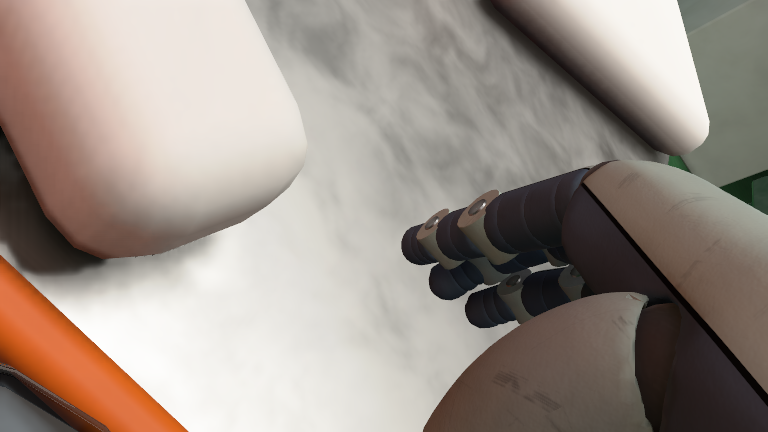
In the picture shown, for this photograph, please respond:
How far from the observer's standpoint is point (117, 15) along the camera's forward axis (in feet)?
0.674

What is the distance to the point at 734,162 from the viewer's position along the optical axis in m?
3.488

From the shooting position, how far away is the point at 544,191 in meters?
0.131

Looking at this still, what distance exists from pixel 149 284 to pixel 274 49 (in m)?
0.165

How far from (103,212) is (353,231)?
0.170 m

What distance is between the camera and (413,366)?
0.353 meters

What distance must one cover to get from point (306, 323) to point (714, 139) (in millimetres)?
3676

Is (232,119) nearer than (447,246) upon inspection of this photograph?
No

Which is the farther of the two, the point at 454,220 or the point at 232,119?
the point at 232,119

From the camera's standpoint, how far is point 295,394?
0.294m

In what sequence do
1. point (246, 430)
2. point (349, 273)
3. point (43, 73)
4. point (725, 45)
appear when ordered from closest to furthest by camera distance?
point (43, 73)
point (246, 430)
point (349, 273)
point (725, 45)

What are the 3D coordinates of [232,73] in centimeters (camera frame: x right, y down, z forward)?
(-5.5, -5.1, 22.9)

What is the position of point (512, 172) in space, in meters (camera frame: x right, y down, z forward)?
(0.102, -0.035, 0.506)

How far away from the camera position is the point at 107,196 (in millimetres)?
203

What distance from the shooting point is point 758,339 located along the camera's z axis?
6.4cm

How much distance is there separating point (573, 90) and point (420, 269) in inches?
13.99

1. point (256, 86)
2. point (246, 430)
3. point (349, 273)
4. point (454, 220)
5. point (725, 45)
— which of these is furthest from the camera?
point (725, 45)

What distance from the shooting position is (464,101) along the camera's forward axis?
493 mm

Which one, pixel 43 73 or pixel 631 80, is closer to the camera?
pixel 43 73

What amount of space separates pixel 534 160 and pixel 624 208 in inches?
17.78

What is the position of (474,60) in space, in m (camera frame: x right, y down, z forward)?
(0.075, -0.130, 0.528)

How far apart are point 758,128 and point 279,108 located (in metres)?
3.712

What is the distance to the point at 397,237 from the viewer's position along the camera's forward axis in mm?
382
